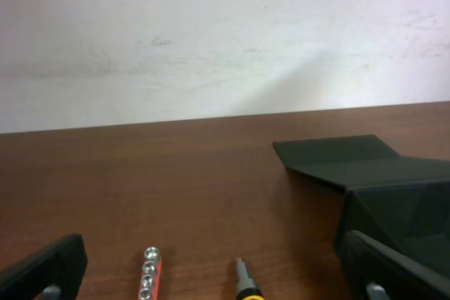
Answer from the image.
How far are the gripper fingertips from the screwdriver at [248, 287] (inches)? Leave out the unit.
6.8

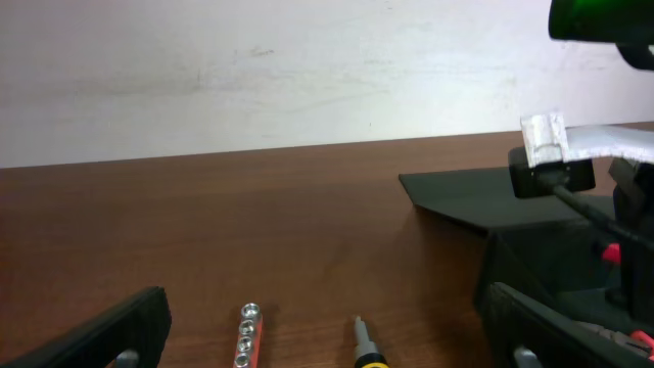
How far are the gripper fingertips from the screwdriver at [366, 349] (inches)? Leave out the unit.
6.8

